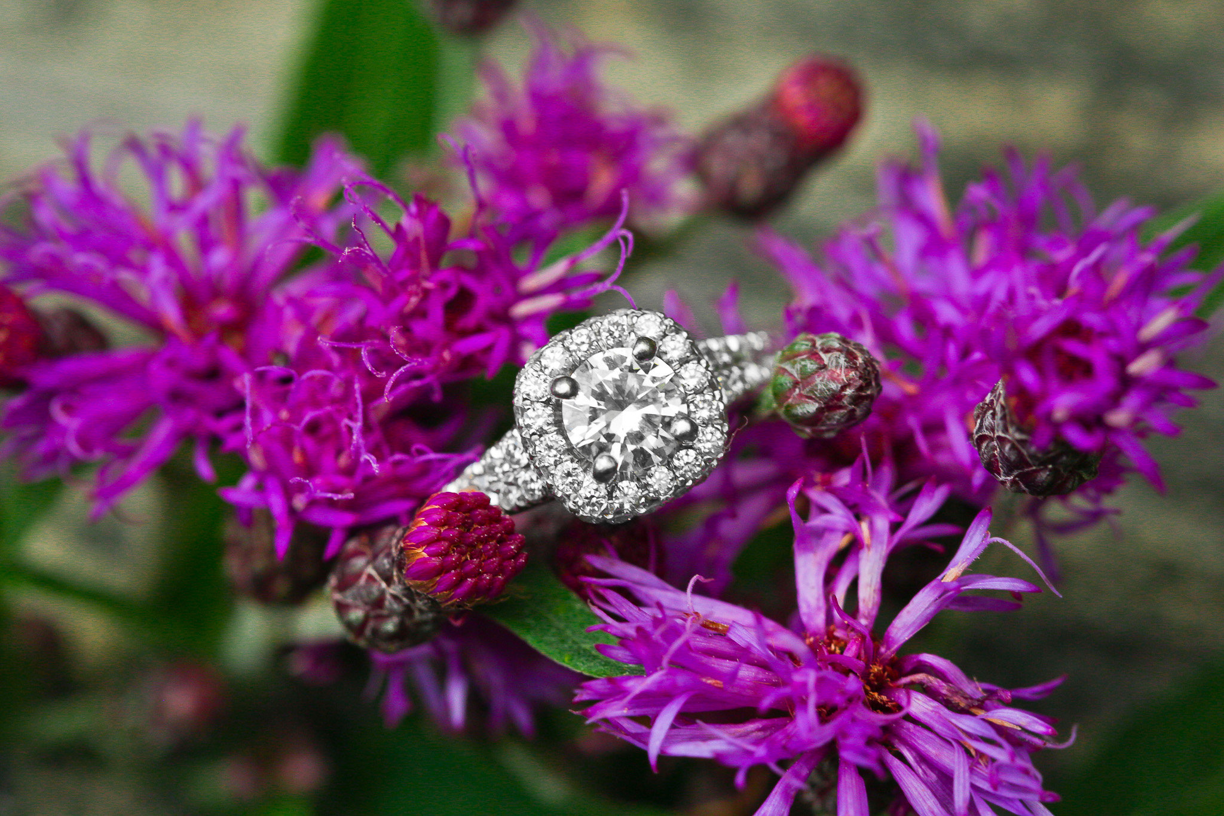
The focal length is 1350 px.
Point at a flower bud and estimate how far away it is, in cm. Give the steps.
Location: (779, 137)
Edges: (709, 199), (853, 72)
Size in the image = √((853 − 709)² + (199 − 72)²) = 192 px
Real size ≈ 1.2 cm
Distance from the camera = focal length × real size ÷ size in the image = 1350 × 1.2 ÷ 192 = 8.4 cm
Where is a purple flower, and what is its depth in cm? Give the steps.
Location: (1004, 317)
Edges: (769, 254), (1209, 383)
Size in the image = √((1209 − 769)² + (383 − 254)²) = 459 px
Real size ≈ 2.1 cm
Distance from the camera = focal length × real size ÷ size in the image = 1350 × 2.1 ÷ 459 = 6.2 cm
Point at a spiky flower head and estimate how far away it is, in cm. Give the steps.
Location: (568, 143)
Edges: (475, 107), (683, 195)
Size in the image = √((683 − 475)² + (195 − 107)²) = 226 px
Real size ≈ 1.4 cm
Distance from the camera = focal length × real size ÷ size in the image = 1350 × 1.4 ÷ 226 = 8.4 cm
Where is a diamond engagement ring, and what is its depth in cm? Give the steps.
Location: (618, 417)
Edges: (442, 488), (768, 344)
Size in the image = √((768 − 442)² + (488 − 344)²) = 356 px
Real size ≈ 1.5 cm
Distance from the camera = focal length × real size ÷ size in the image = 1350 × 1.5 ÷ 356 = 5.7 cm
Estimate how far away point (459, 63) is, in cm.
8.7
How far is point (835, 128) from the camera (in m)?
0.08
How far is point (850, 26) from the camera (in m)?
0.11
